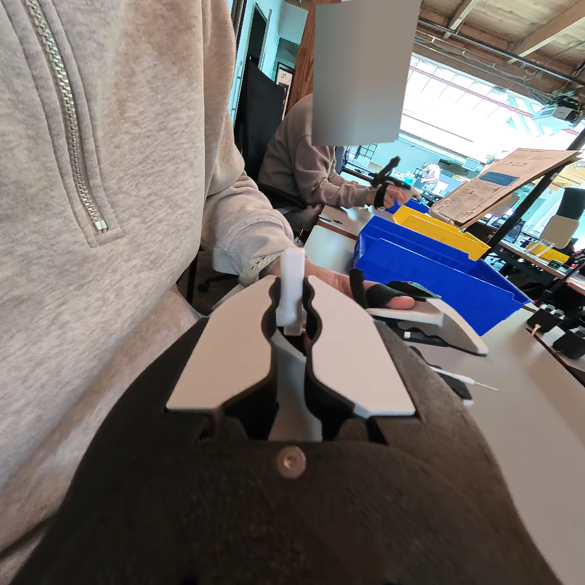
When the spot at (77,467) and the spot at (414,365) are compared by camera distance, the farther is the spot at (77,467).
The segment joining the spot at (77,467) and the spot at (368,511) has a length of 17.4 centimetres.
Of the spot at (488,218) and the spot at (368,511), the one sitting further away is the spot at (488,218).
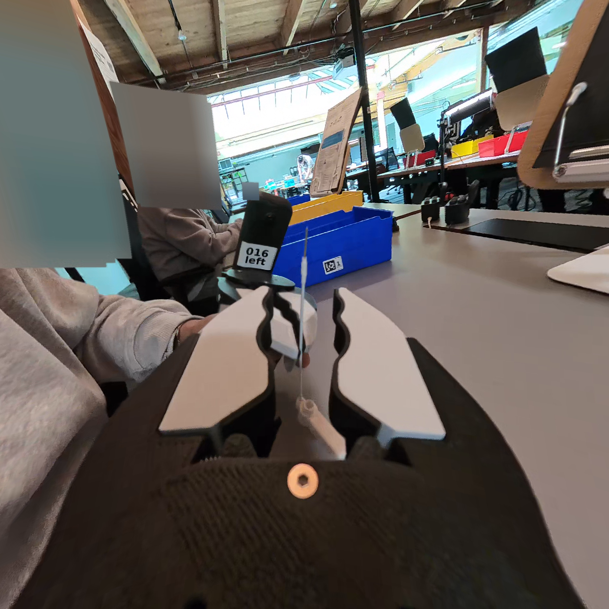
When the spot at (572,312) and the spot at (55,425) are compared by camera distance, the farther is the spot at (572,312).
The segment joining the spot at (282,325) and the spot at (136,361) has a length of 27.4 centimetres.
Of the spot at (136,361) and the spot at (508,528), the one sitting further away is the spot at (136,361).
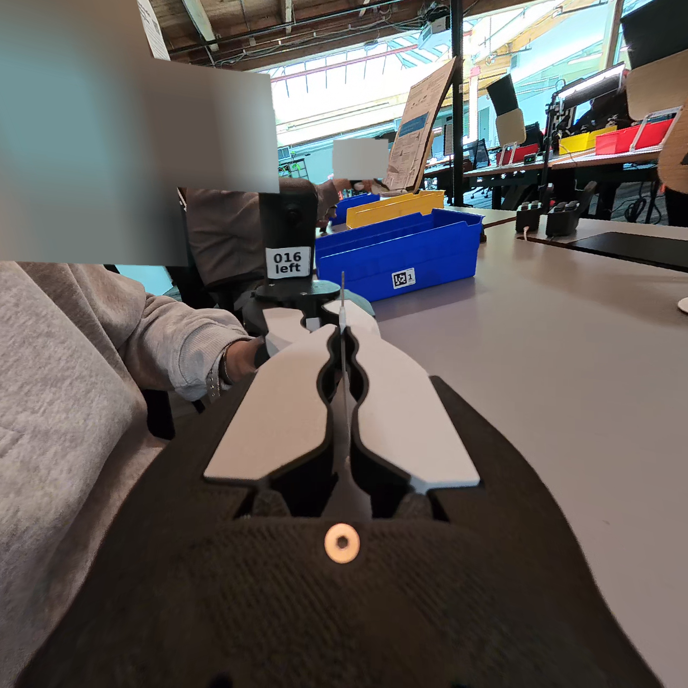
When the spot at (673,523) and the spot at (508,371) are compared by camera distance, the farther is the spot at (508,371).
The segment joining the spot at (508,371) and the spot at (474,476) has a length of 26.9 centimetres.
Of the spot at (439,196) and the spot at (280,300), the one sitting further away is the spot at (439,196).
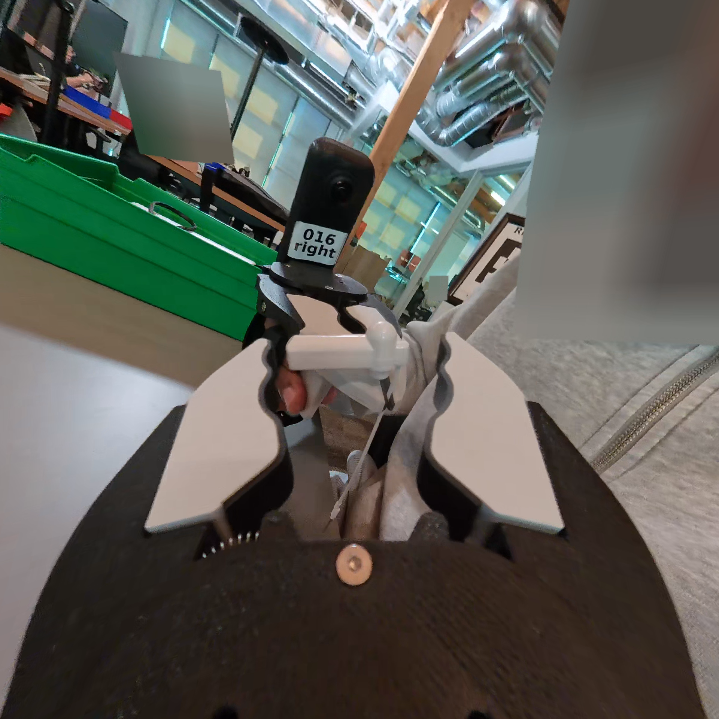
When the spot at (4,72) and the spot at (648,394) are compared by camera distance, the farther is the spot at (4,72).
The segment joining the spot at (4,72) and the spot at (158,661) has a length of 330.9 centimetres.
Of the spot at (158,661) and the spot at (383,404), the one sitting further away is the spot at (383,404).
